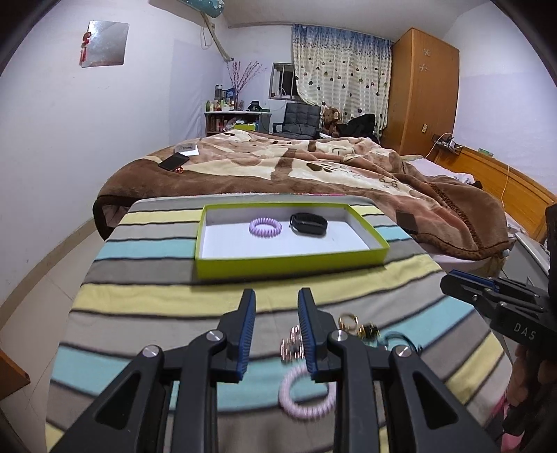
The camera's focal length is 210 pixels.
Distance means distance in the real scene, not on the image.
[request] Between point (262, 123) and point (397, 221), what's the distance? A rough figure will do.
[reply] roughly 220cm
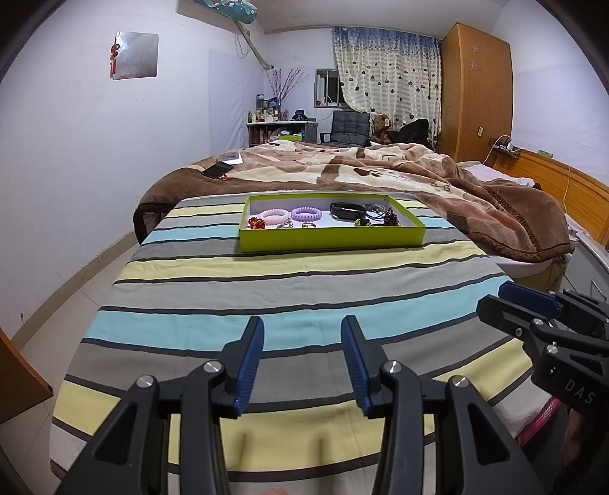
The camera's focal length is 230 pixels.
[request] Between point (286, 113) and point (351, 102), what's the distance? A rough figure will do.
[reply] roughly 82cm
